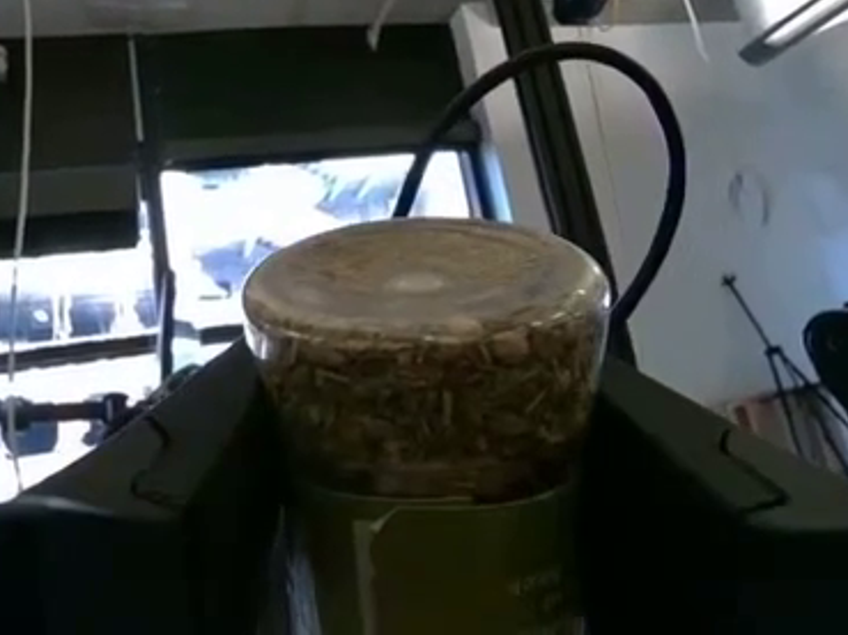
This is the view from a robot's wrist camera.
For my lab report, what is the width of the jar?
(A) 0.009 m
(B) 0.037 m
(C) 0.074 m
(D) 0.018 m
(B)
